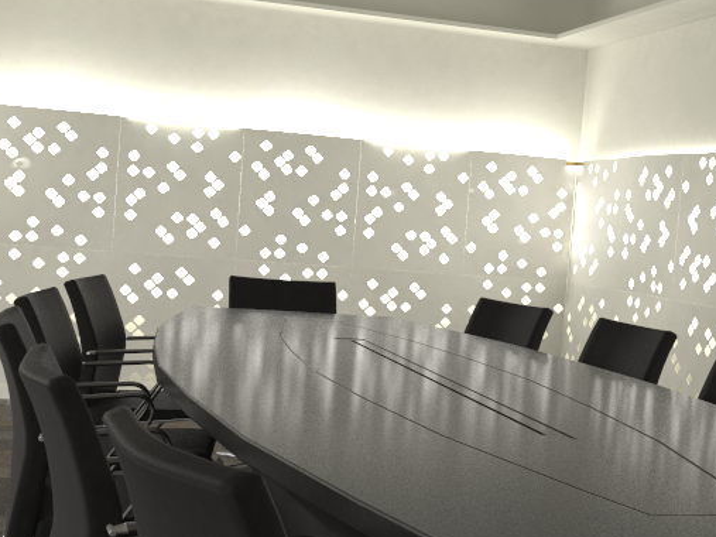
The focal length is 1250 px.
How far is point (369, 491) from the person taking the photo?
1633 millimetres

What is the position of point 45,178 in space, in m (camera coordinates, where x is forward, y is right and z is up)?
(6.04, -1.48, 0.42)

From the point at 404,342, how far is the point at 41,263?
3.03 metres

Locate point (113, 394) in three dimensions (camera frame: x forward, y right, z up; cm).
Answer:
(291, -56, -29)

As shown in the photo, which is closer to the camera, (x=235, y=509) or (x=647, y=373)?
(x=235, y=509)

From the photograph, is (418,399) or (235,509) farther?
(418,399)

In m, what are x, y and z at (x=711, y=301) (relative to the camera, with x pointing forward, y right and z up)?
(5.15, 1.47, -0.14)

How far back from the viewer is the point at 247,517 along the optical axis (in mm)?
1212

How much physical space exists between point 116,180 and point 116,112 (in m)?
0.36

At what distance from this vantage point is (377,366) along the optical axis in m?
3.03

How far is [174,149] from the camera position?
6.18 meters

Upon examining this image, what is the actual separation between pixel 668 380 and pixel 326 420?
11.9ft

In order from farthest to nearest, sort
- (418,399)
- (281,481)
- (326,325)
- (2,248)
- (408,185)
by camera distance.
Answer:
(408,185), (2,248), (326,325), (418,399), (281,481)

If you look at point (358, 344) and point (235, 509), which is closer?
point (235, 509)

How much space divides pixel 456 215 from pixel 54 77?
211 cm

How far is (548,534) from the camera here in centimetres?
146

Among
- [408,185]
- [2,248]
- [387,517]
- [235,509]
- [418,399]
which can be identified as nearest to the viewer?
[235,509]

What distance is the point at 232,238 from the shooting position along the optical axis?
6.26 metres

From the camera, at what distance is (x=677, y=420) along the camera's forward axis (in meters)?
2.47

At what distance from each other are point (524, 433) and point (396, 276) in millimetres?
4259

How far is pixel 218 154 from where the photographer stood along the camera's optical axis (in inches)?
245

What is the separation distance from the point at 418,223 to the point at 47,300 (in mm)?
3292

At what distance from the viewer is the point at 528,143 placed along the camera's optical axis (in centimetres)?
674
